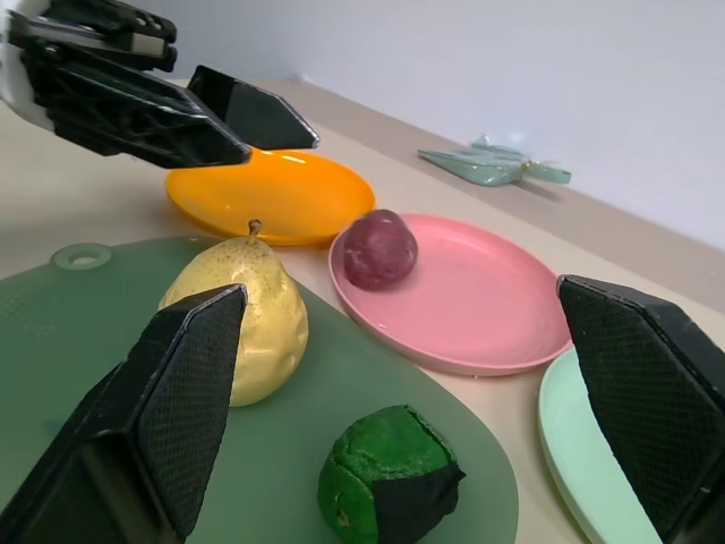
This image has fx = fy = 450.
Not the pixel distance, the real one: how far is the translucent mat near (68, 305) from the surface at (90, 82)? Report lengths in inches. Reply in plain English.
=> 7.2 in
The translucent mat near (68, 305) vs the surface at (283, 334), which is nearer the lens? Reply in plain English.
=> The surface at (283, 334).
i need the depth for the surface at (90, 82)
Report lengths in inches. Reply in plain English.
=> Approximately 5.6 in.
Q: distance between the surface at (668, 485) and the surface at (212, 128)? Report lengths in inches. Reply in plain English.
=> 5.8 in
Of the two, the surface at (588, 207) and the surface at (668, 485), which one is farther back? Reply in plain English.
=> The farther one is the surface at (588, 207).
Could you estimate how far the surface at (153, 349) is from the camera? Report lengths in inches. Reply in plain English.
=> 2.6 in.
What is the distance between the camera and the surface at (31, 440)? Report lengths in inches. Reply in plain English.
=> Looks like 8.0 in.
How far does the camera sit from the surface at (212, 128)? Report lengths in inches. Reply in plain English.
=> Close to 5.8 in.
